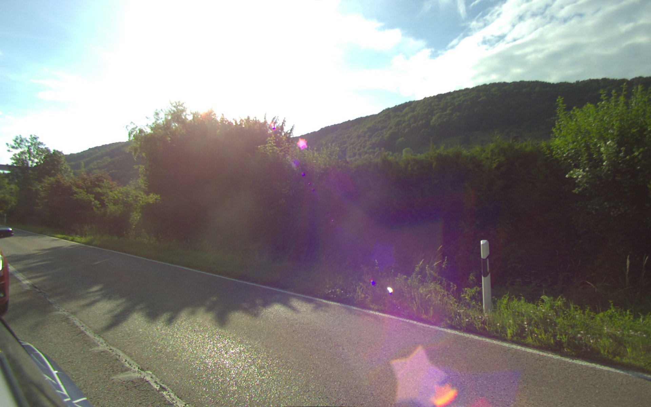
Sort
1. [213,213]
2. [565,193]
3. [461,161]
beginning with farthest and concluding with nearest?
[213,213], [461,161], [565,193]

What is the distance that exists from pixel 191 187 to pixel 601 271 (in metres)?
15.8

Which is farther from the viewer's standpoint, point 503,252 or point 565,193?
point 503,252

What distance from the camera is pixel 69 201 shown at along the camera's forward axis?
1007 inches

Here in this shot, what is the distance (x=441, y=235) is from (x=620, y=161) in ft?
13.6

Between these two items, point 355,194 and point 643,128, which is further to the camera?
point 355,194

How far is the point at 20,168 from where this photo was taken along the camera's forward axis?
5135 cm

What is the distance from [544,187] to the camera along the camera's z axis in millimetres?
7307

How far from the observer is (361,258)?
10890 millimetres

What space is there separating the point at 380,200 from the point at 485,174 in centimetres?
291

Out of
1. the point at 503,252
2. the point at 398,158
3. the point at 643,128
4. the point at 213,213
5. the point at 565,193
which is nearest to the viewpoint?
the point at 643,128

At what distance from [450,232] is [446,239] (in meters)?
0.30

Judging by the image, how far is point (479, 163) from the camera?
8.69 m

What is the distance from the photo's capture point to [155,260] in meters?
10.0

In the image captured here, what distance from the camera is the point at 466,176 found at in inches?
343

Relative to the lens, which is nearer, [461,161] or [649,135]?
[649,135]

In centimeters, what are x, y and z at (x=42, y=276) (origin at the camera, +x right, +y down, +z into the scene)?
(-616, 159, 750)

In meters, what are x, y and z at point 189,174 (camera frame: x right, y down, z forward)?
(-6.39, -1.32, 16.47)

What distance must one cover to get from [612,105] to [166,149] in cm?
1736

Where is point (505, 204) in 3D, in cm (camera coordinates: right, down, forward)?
(424, 5, 778)

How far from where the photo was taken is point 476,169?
8.92 m

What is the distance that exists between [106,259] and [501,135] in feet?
37.8

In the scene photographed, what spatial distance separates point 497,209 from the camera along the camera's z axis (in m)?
8.01
